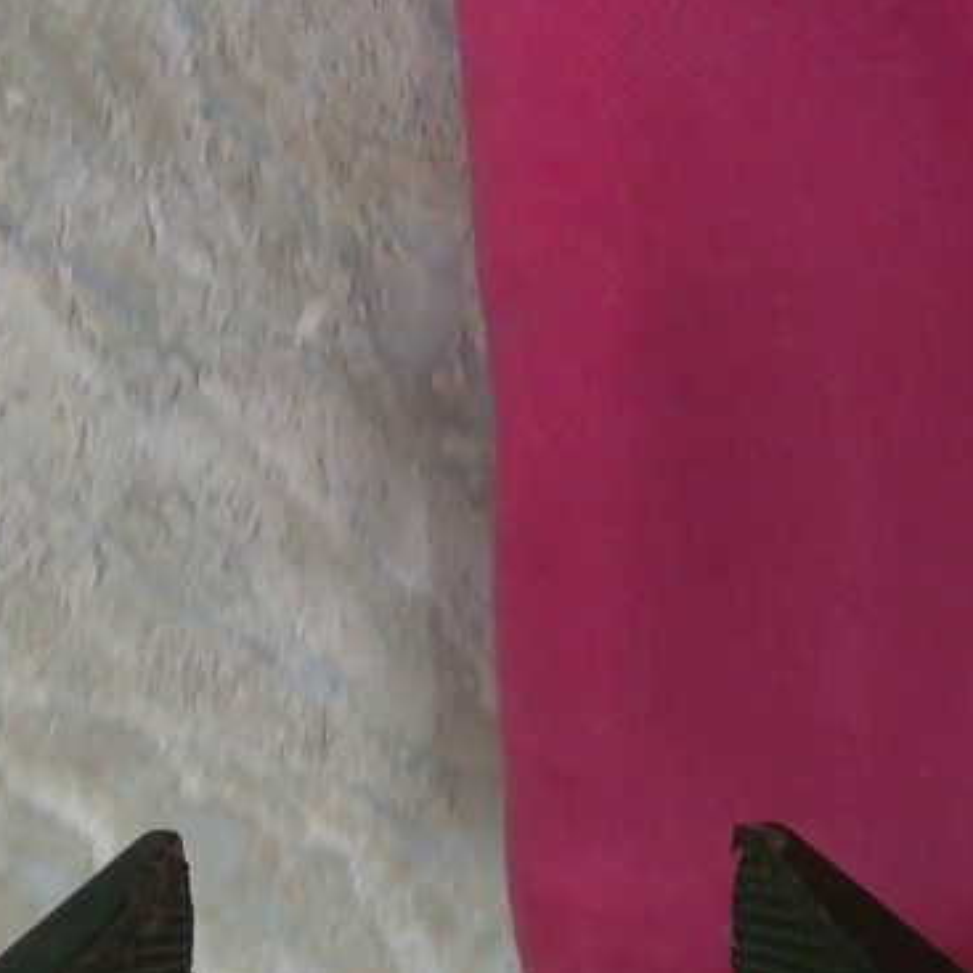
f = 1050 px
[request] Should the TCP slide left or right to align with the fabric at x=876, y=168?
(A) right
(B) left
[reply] (A) right
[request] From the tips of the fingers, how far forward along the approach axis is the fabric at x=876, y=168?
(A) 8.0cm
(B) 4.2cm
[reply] (A) 8.0cm
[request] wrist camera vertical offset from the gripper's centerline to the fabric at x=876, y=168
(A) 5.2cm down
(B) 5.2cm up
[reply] (B) 5.2cm up
